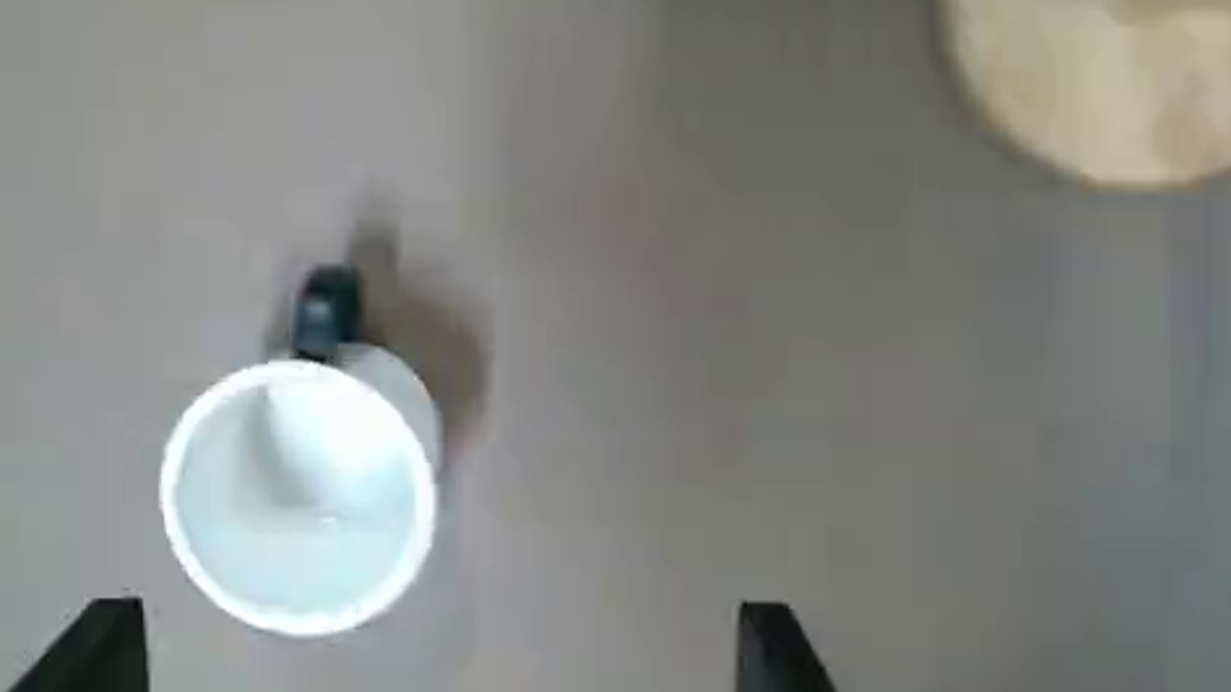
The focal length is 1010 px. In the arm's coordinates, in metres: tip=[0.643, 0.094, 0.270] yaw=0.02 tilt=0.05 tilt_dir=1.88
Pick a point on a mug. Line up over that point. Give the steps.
Mug: pixel (297, 500)
Where the gripper would land: (501, 357)
Gap right in the image: about -0.088 m
Gap up in the image: about -0.063 m
Image right, in the arm's axes = (cos(yaw), sin(yaw)) = (cos(0.02), sin(0.02)) = (1.000, 0.020)
Image up, in the arm's axes = (-sin(yaw), cos(yaw)) = (-0.020, 1.000)
Move = gap right * image right + gap up * image up = -0.088 * (1.000, 0.020) + (-0.063) * (-0.020, 1.000) = (-0.087, -0.065) m
New position = tip + move = (0.643, 0.094) + (-0.087, -0.065) = (0.556, 0.029) m
Length of the move = sqrt((-0.087)^2 + (-0.065)^2) = 0.109 m
Lined up already (within 0.02 m)? 0.109 >= 0.02, so no
